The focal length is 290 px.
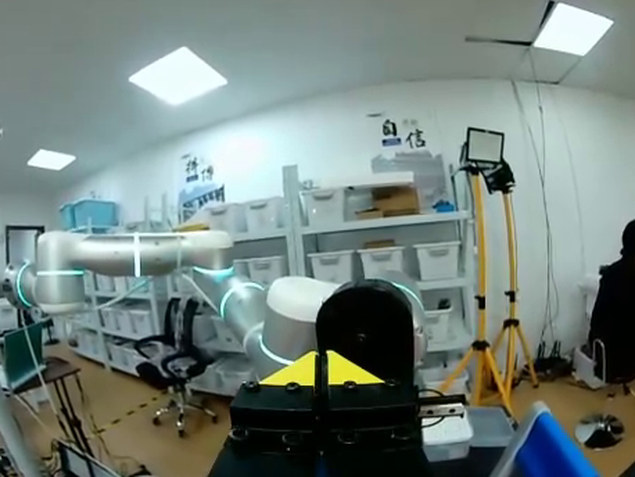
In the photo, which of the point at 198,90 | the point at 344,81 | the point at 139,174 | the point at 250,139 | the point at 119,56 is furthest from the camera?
the point at 139,174

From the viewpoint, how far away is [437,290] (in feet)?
6.873

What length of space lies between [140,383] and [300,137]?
2.915 meters

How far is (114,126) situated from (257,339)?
3.137 metres

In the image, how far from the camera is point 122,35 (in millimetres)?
1220

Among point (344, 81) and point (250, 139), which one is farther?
point (250, 139)

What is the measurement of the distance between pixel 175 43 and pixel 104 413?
2.915 metres

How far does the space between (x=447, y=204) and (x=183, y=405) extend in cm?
238.0

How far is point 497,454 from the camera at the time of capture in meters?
0.397

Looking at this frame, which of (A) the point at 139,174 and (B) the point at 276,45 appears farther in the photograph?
(A) the point at 139,174

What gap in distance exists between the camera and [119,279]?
8.191 feet

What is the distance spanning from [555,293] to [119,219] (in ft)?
15.655

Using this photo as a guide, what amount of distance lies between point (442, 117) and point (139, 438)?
3.471 meters

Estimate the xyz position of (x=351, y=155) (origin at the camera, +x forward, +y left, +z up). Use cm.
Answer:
(237.7, -28.2, 69.2)

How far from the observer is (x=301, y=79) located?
2229 mm

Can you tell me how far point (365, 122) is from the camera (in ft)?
7.732

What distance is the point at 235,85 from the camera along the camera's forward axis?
2.186 meters

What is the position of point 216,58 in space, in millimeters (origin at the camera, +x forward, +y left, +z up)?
(1770, 741, 1324)

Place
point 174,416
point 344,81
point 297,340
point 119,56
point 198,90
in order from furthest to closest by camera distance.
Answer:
1. point 344,81
2. point 198,90
3. point 174,416
4. point 119,56
5. point 297,340

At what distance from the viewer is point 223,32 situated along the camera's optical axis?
1.498 metres

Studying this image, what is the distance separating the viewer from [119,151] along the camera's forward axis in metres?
2.990

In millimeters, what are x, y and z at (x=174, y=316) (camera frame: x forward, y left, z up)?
(2057, 1137, -608)

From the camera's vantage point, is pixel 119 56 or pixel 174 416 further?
pixel 174 416
